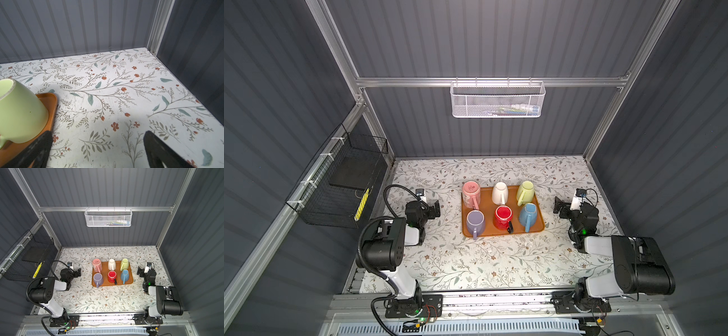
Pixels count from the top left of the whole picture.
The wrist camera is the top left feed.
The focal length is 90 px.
How much left-right adjustment before the fingers are lined up with the green mug located at [9, 109]? (Unit: mm) left by 139
Is the green mug located at [9, 109] beyond where the jaws end up after a 20 mm advance along their pointing direction? (Y/N) Y
